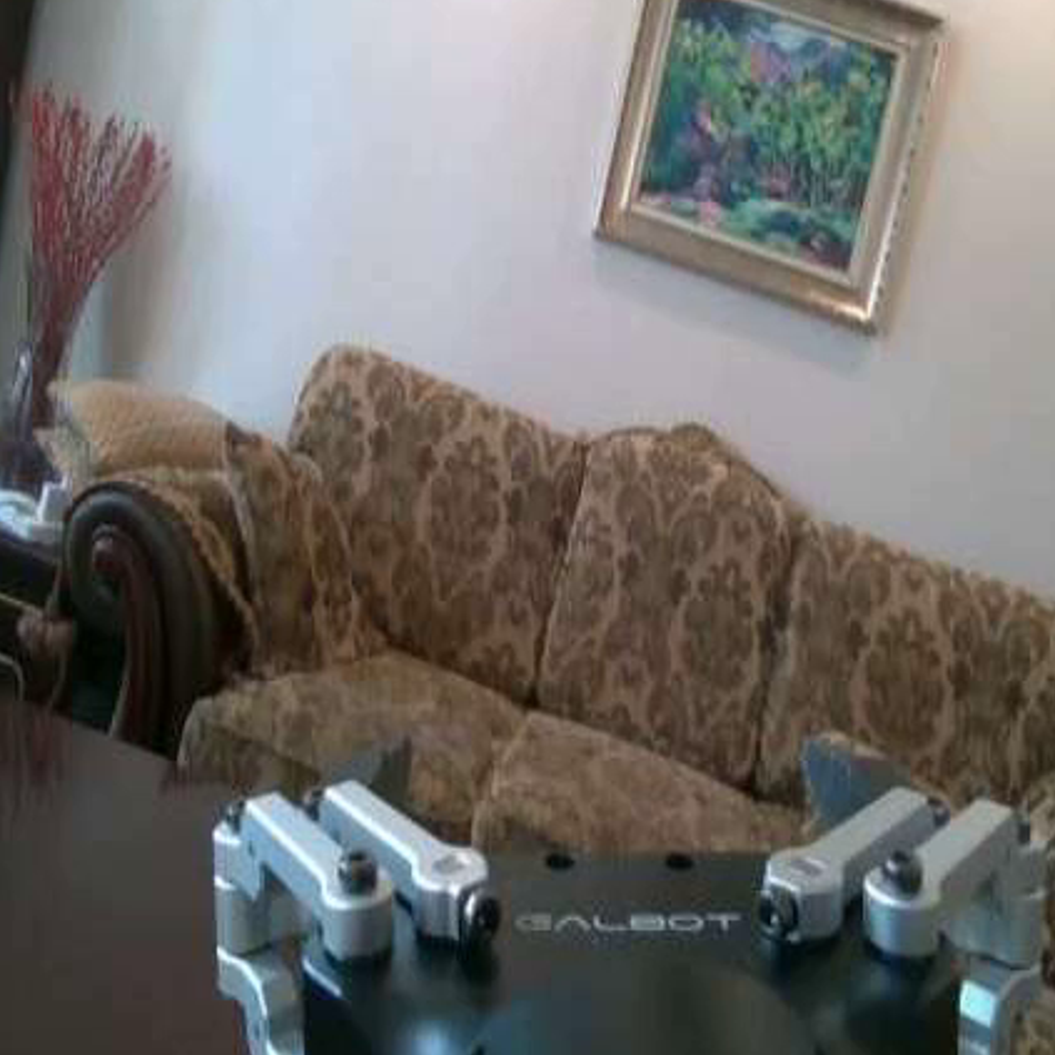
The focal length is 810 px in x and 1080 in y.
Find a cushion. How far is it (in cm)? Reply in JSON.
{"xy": [659, 629], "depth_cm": 196.6}
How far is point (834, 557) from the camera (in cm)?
198.5
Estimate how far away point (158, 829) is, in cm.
91.4
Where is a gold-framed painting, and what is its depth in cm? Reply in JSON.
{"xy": [781, 83], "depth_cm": 222.3}
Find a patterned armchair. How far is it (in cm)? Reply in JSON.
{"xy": [604, 629], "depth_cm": 197.7}
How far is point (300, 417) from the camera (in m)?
2.08
